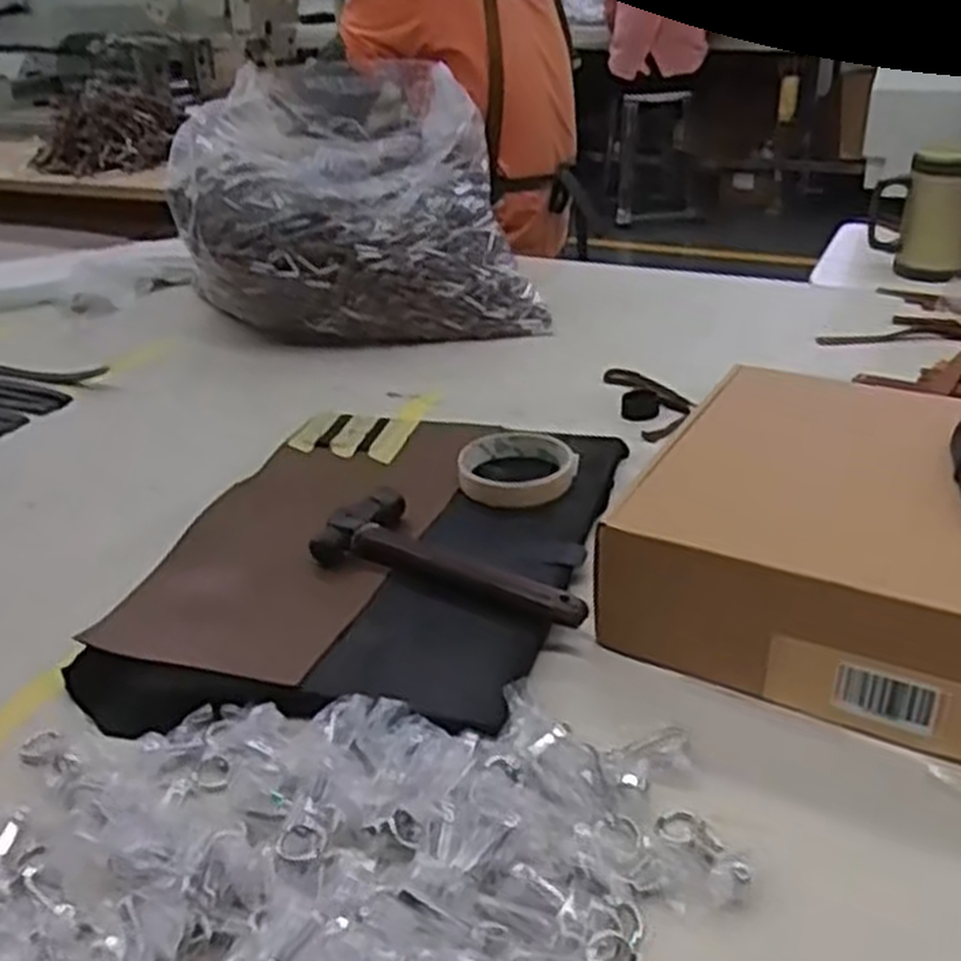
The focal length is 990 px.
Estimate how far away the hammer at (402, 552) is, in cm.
64.0
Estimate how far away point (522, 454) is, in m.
0.74
